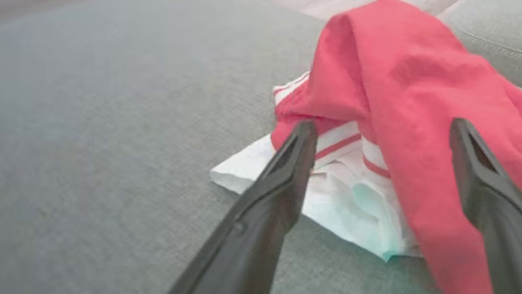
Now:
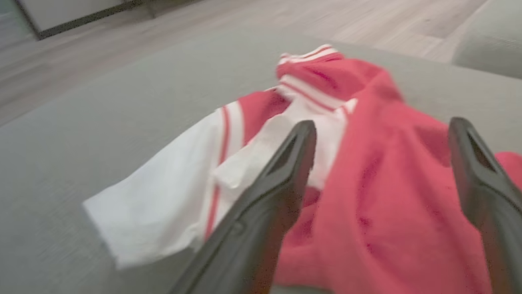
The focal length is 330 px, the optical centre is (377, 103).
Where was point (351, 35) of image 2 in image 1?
[319, 14]
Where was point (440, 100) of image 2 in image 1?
hidden
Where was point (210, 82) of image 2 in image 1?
[158, 39]
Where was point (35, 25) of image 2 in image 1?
out of view
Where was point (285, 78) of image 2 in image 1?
moved
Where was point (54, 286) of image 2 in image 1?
out of view
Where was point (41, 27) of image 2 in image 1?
out of view
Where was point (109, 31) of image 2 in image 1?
out of view
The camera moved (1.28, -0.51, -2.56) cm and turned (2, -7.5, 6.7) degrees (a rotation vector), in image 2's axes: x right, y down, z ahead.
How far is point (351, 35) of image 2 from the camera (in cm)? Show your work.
Same point in image 1: (319, 14)
Lens distortion: small
With the camera's turn undone = (319, 14) rotated by (-2, 7.5, -6.7) degrees = (354, 32)
Parallax in x = 354 - 351 = 3 px, too small to triangulate
Depth ~ 137.3 cm
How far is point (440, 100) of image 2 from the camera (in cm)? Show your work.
Same point in image 1: hidden, so can't triangulate
Depth ~ 31.0 cm
